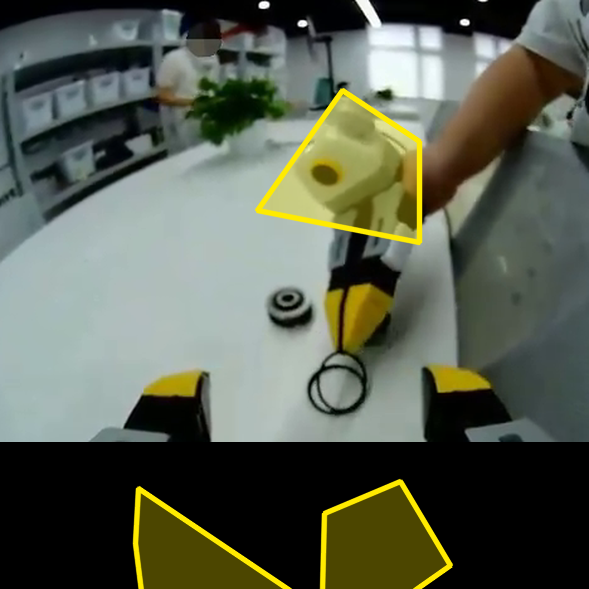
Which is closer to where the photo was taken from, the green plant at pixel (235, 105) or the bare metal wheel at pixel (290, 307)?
The nearer one is the bare metal wheel.
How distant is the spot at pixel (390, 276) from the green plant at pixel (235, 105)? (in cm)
The distance is about 77.0 cm.
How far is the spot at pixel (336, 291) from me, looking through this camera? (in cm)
About 19.6 cm.
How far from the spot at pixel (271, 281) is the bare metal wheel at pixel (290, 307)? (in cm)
Looks like 7.0 cm.
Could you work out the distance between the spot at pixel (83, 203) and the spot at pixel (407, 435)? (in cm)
About 116.2 cm, straight-line.
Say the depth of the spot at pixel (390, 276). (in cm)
I'd say 17.6 cm.
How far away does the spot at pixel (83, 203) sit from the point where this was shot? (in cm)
Somewhere near 81.3 cm.
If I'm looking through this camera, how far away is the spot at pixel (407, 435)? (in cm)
The depth is 12.4 cm.
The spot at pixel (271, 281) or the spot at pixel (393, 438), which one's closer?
The spot at pixel (393, 438) is nearer.
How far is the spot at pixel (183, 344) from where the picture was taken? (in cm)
I'd say 22.0 cm.
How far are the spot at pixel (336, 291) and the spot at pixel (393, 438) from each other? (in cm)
Around 11.9 cm.
